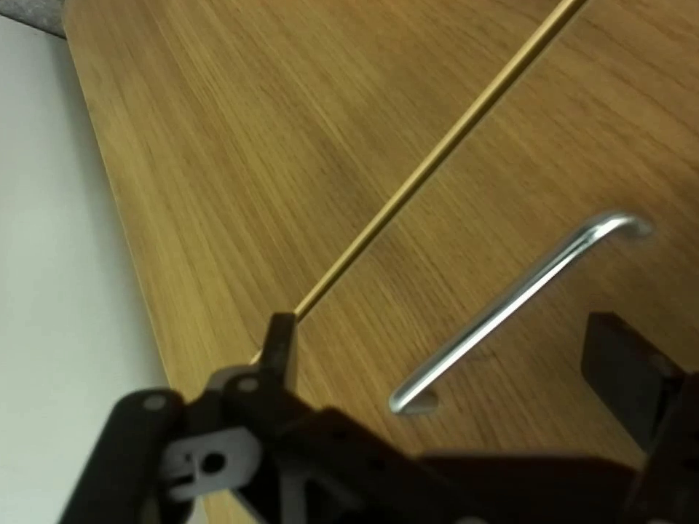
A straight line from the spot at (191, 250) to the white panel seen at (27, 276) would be 179 mm long.
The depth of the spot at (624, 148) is 181 mm.
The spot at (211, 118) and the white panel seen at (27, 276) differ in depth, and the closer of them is the spot at (211, 118).
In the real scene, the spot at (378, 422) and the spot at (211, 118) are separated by 234 mm, point to point.
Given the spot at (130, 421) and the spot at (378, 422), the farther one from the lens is the spot at (378, 422).
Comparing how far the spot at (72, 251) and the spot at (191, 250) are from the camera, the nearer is the spot at (191, 250).
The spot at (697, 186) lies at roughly 165 mm from the camera.
